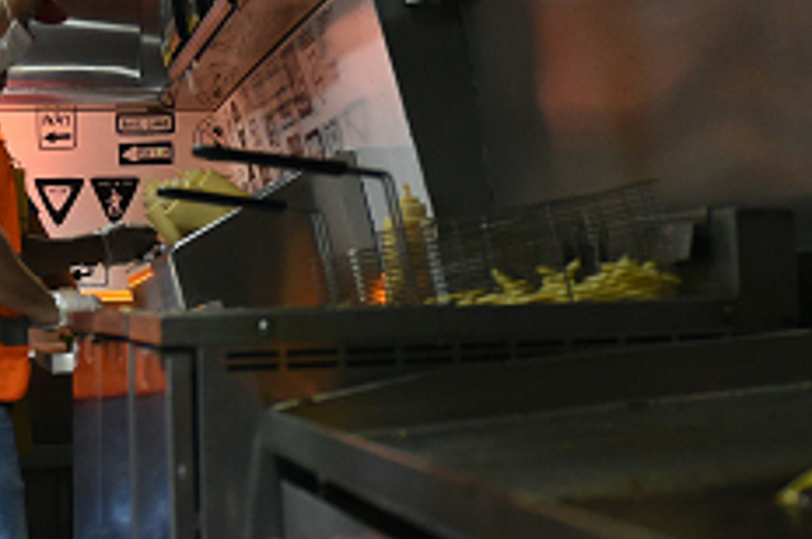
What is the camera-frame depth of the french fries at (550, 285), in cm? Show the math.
Edge pixels: (451, 295), (678, 285)
Physical size across the line of sight ≈ 31.0 cm
Size in pixels = sqrt((678 - 451)^2 + (295 - 285)^2) = 227 px
Focal length ≈ 1300 px
Distance from the camera = focal length * physical size / size in pixels = 1300 * 31.0 / 227 = 177.5 cm
